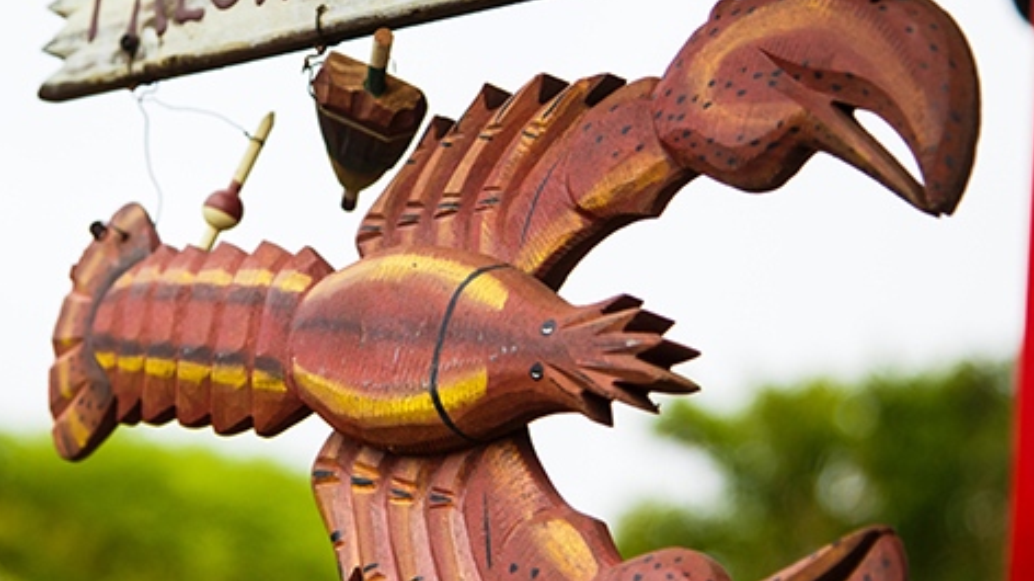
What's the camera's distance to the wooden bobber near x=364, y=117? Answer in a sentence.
The camera is separated from the wooden bobber near x=364, y=117 by 113.8 centimeters.
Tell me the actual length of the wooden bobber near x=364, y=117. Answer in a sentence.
A ruler laid along the wooden bobber near x=364, y=117 would read about 10.2 centimeters.
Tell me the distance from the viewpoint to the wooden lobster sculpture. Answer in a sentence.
From where the picture was taken, the wooden lobster sculpture is about 96.4 centimeters away.
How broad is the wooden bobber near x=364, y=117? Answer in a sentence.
Side to side, the width of the wooden bobber near x=364, y=117 is about 5.7 centimeters.
